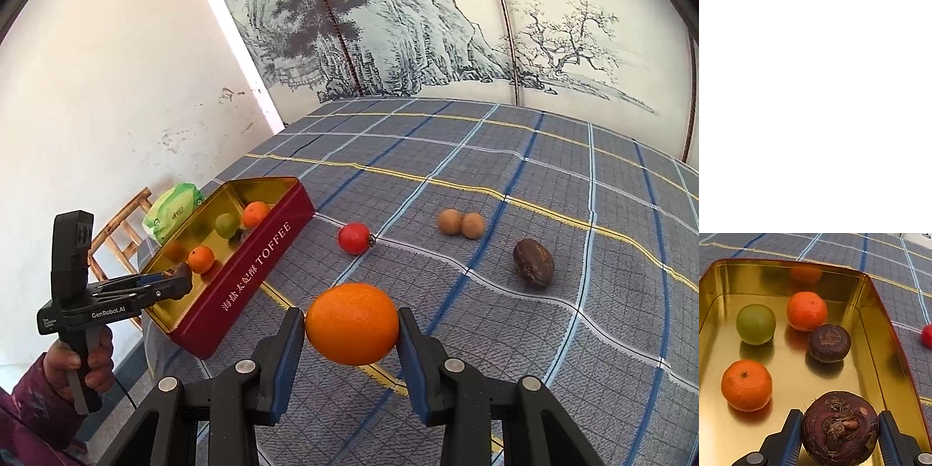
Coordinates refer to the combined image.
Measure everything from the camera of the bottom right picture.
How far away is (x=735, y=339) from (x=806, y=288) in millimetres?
103

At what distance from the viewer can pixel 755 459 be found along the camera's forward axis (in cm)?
7.8

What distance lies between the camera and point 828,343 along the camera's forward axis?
197 mm

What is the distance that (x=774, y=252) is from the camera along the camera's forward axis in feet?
1.160

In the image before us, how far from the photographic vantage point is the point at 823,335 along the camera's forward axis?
20.0cm

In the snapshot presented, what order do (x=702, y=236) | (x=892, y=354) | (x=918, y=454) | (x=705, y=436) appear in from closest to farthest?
(x=918, y=454)
(x=705, y=436)
(x=892, y=354)
(x=702, y=236)

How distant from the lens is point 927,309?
1.028ft

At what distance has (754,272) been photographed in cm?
23.5

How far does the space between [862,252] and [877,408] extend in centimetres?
34.8

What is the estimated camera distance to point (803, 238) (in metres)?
0.419

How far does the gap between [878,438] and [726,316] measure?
0.651 feet

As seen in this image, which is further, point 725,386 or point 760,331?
point 760,331

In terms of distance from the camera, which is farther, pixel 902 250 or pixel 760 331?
pixel 902 250

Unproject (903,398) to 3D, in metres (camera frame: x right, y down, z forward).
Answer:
(0.065, 0.037, 0.154)

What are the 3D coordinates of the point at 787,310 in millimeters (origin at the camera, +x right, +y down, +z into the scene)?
(-27, -38, 217)

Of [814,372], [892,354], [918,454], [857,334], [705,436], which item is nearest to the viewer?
[918,454]

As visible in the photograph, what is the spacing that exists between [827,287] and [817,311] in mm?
60

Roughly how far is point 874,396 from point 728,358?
13.7 cm

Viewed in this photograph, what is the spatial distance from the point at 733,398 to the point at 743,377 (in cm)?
1.7

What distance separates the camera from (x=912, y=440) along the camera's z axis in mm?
87

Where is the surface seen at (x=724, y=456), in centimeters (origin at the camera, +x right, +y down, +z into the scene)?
(-6.7, 7.5, 13.8)

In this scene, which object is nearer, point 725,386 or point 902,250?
point 725,386

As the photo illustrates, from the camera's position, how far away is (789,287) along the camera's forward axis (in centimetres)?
25.5
